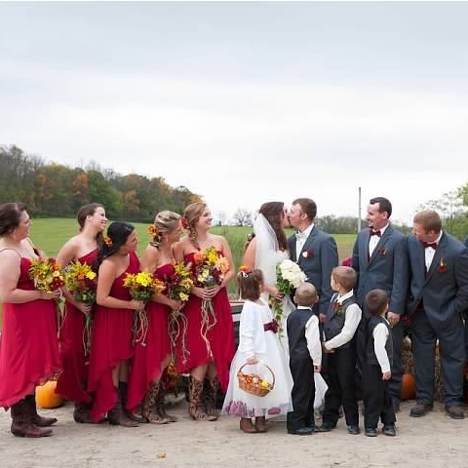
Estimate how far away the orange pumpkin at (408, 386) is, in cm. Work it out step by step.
Opposite edges: (407, 373), (407, 400)
True span ≈ 33.8 cm
Span in the image = 400 − 373 = 27 px
Focal length ≈ 750 px
Distance = focal length × true span ÷ span in the image = 750 × 33.8 ÷ 27 = 938.9 cm
